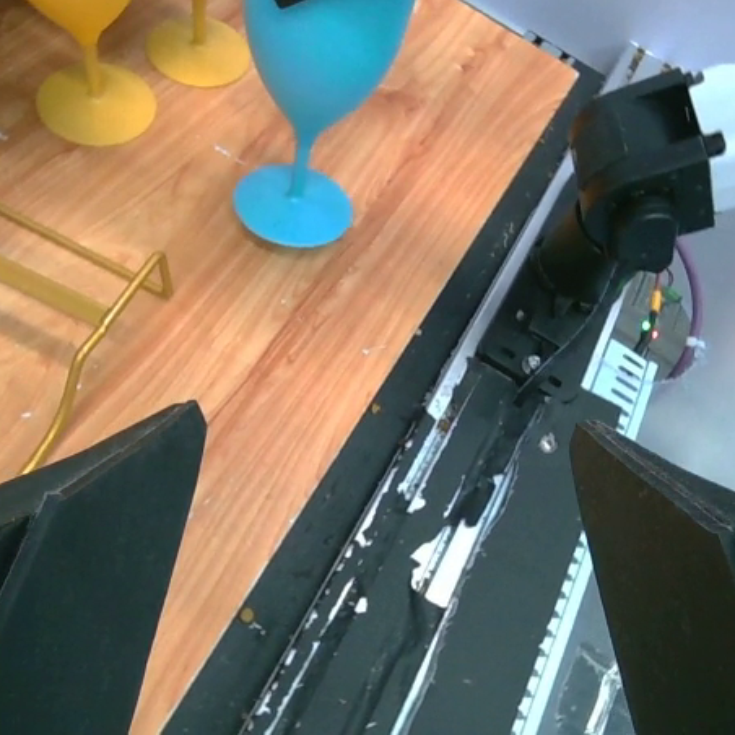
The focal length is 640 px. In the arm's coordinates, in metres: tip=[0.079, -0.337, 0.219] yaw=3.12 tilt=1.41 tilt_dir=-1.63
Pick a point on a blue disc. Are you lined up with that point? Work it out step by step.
Blue disc: at (308, 221)
Where the gripper would land if lowered straight down: (285, 583)
Error right in the image: about -0.012 m (measured parallel to the ground, though from here the point appears right of the landing spot)
Error up in the image: about 0.208 m
Image right, in the arm's axes = (cos(yaw), sin(yaw)) = (cos(3.12), sin(3.12)) = (-1.000, 0.022)
Image up, in the arm's axes = (-sin(yaw), cos(yaw)) = (-0.022, -1.000)
Move = error right * image right + error up * image up = -0.012 * (-1.000, 0.022) + 0.208 * (-0.022, -1.000) = (0.007, -0.208) m
Goal = tip + move = (0.079, -0.337) + (0.007, -0.208) = (0.086, -0.545) m
Distance to move = sqrt(0.007^2 + (-0.208)^2) = 0.208 m
Lined up (within 0.02 m)? 0.208 >= 0.02, so no
